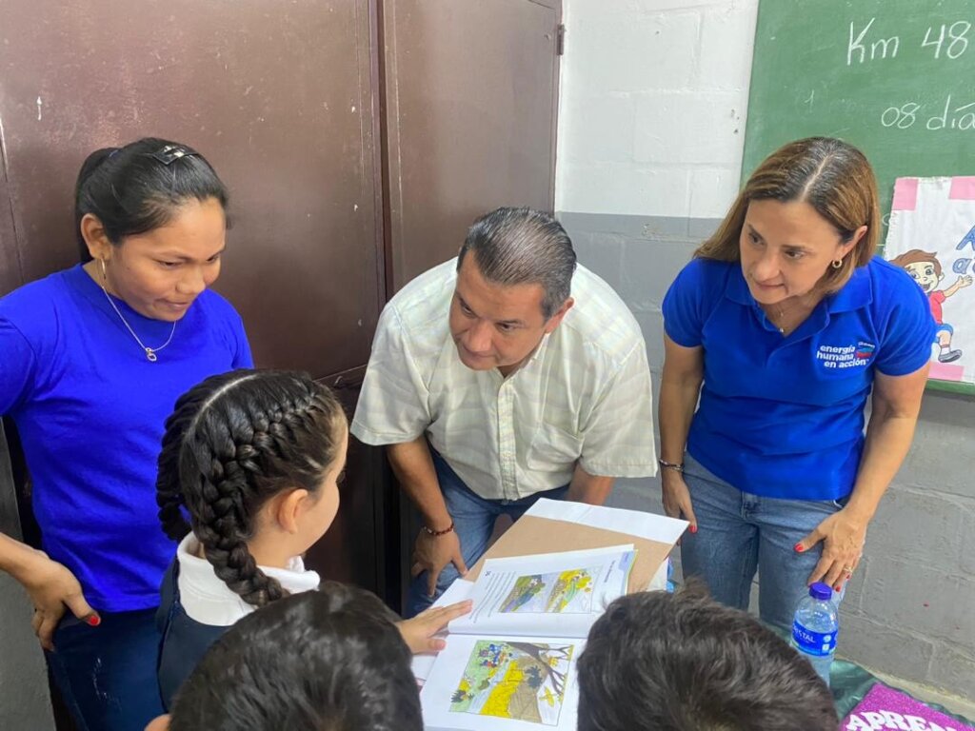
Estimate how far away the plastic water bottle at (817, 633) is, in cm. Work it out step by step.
Opposite edges: (826, 584), (815, 672)
Physical size ~ 14.2 cm
Size in pixels = sqrt((826 - 815)**2 + (672 - 584)**2) = 89 px
Focal length ~ 690 px
Distance from the camera = focal length * physical size / size in pixels = 690 * 14.2 / 89 = 110.1 cm
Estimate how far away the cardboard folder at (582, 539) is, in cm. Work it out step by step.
Opposite edges: (465, 575), (673, 546)
Physical size ~ 35.9 cm
Size in pixels = sqrt((673 - 465)**2 + (575 - 546)**2) = 210 px
Distance from the camera = focal length * physical size / size in pixels = 690 * 35.9 / 210 = 118.0 cm
